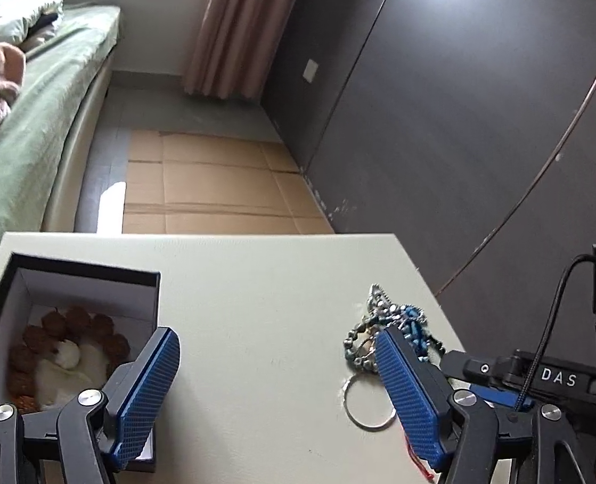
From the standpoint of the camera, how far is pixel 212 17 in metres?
1.151

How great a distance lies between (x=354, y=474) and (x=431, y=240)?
661 millimetres

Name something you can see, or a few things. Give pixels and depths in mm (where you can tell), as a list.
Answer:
- dark wardrobe wall (486, 87): 591 mm
- brown bead bracelet (71, 337)
- green sheet (7, 172): 252 mm

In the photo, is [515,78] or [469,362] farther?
[515,78]

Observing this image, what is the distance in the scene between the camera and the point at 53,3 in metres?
0.526

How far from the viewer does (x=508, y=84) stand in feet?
1.771

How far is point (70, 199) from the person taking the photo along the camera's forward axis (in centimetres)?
56.7

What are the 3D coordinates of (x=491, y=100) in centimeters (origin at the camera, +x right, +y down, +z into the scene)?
(43.3, -30.9, 58.6)

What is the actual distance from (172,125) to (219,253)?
3.840 feet

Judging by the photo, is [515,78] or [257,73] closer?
[515,78]

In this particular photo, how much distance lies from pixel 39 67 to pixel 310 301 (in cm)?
66.9

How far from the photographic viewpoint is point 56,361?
0.497 ft

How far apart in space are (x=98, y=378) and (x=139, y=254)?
0.119 metres

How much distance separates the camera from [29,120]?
327 mm

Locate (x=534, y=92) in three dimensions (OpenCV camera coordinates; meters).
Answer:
(0.488, -0.302, 0.489)

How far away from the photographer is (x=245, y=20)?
1216mm

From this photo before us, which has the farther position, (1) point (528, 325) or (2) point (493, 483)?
(1) point (528, 325)

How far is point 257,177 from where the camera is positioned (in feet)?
3.909
